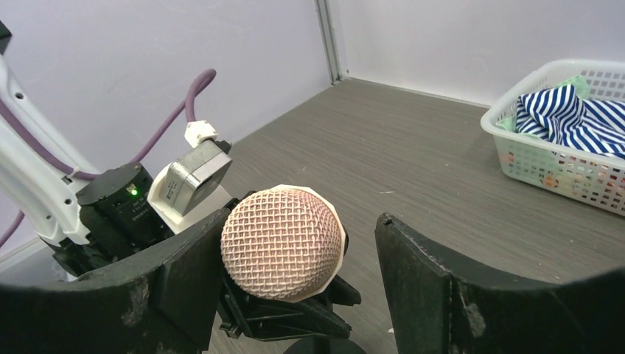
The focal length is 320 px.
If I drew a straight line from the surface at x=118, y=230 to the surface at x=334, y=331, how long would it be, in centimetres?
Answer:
It's about 19.3 cm.
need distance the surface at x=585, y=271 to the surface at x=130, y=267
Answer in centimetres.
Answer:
47.6 cm
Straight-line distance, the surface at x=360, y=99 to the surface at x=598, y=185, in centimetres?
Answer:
Best guess: 54.8 cm.
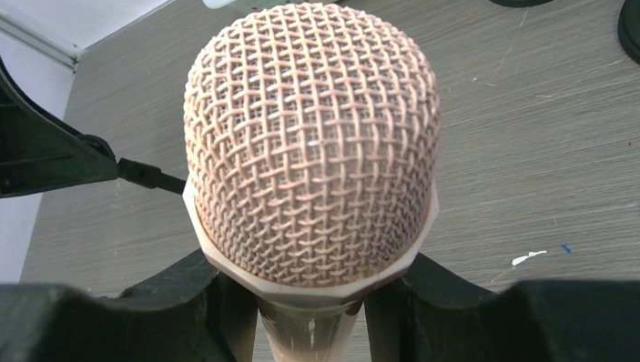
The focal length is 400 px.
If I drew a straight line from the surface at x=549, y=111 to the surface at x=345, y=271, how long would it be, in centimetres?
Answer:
It's about 34.5 cm.
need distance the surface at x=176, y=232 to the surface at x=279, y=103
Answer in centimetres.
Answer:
51.4 cm
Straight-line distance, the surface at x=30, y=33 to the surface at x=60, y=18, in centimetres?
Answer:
Best guess: 8.9 cm.
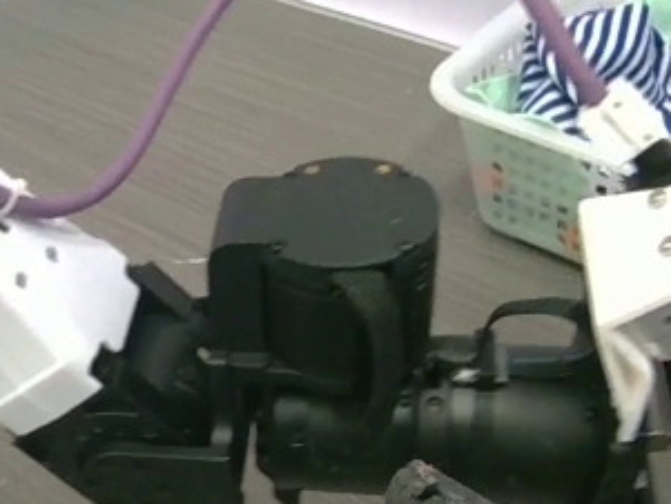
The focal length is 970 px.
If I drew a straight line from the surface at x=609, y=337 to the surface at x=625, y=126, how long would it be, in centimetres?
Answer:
It's about 6.7 cm.
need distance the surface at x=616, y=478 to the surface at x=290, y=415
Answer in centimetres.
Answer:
10.3 cm
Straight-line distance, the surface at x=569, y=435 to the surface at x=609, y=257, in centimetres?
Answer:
Best guess: 6.4 cm.
